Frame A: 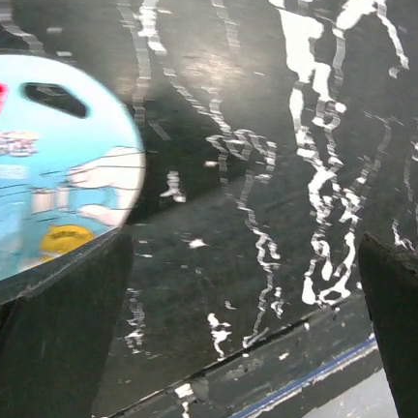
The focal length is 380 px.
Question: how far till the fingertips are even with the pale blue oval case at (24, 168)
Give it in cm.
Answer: approx. 1.2cm

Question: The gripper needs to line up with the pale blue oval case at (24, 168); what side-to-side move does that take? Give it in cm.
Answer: left: 8.0cm

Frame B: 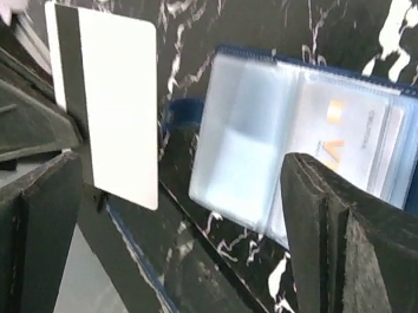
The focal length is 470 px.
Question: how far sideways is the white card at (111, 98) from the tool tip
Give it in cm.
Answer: left: 3.0cm

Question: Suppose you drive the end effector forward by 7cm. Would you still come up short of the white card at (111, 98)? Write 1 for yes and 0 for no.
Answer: 0

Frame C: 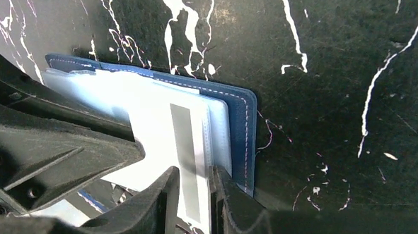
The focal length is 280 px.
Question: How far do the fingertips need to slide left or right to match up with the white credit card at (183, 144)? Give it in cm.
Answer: left: 0.5cm

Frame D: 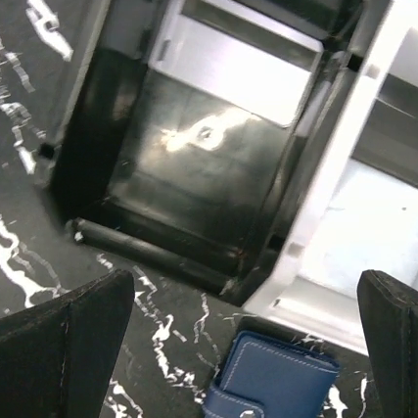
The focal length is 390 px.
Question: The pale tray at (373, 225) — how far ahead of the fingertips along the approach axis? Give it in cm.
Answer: approx. 8.9cm

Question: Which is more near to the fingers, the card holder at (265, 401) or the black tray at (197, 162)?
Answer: the black tray

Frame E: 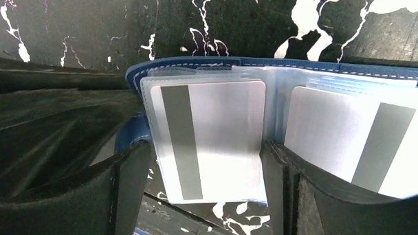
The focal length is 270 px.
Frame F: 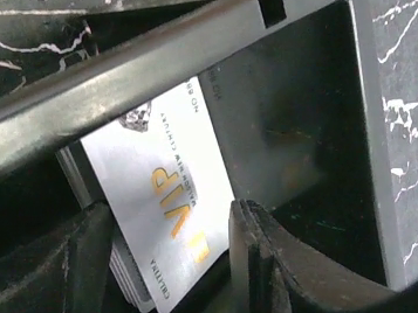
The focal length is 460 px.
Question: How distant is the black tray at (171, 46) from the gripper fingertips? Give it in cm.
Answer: approx. 8.0cm

